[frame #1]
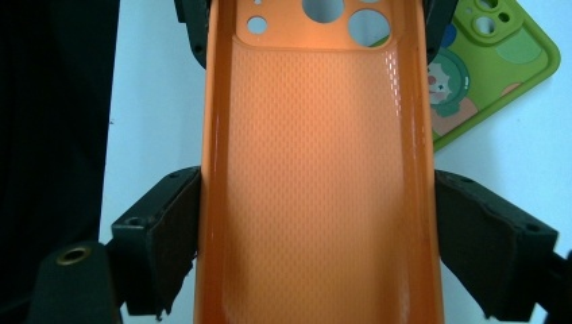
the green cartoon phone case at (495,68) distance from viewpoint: 176 mm
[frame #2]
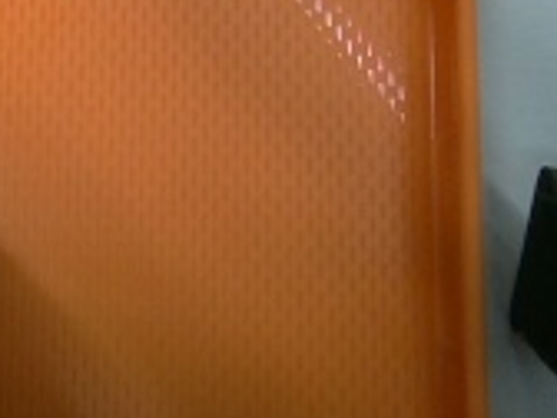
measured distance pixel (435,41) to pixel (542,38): 21 mm
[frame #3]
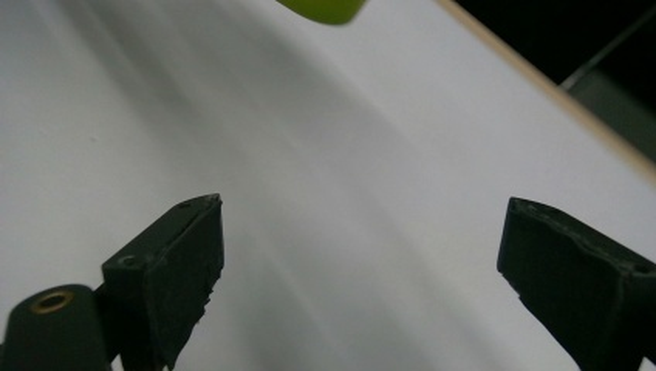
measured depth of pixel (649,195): 293 mm
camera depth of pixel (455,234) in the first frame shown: 72 mm
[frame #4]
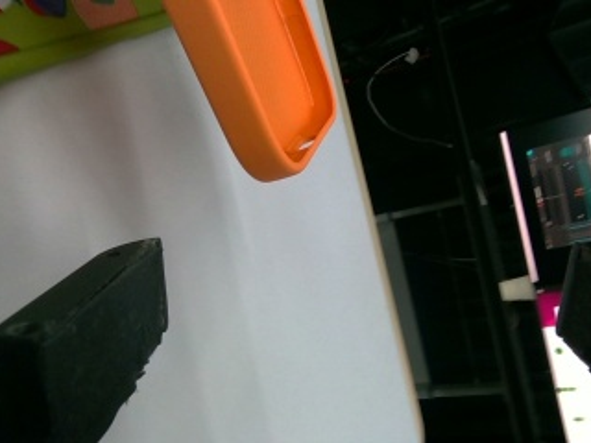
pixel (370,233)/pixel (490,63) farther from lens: pixel (490,63)
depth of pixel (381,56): 1584 mm
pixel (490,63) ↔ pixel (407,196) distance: 660 mm
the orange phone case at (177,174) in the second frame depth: 86 mm
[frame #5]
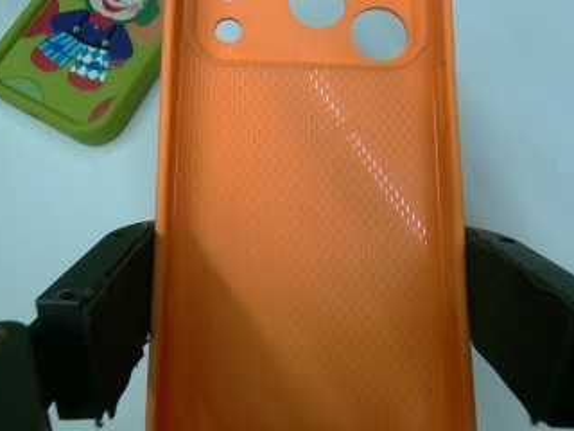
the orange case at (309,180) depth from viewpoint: 94 mm
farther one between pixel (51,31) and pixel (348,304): pixel (51,31)
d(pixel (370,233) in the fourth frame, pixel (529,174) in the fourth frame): 1323 mm
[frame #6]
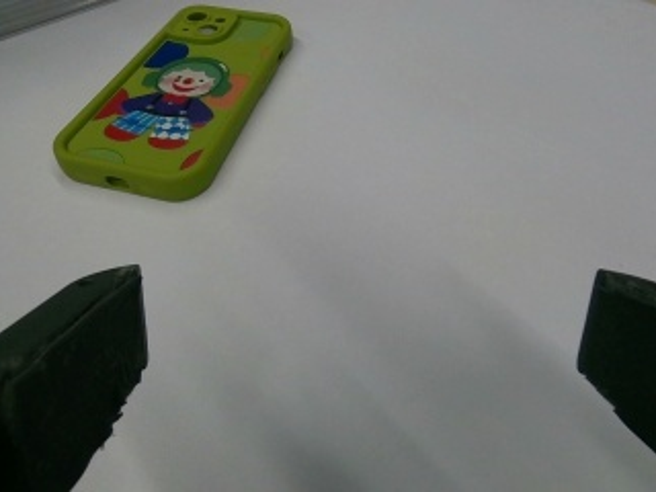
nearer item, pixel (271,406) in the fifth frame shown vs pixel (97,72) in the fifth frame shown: pixel (271,406) in the fifth frame shown
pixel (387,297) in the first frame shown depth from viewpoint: 83 mm
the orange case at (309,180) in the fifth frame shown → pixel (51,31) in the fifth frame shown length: 175 mm
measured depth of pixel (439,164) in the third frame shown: 227 mm
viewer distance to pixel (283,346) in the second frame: 87 mm
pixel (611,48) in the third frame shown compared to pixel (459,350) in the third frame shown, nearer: pixel (459,350) in the third frame shown
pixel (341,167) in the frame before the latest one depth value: 95 mm
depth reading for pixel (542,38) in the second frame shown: 107 mm
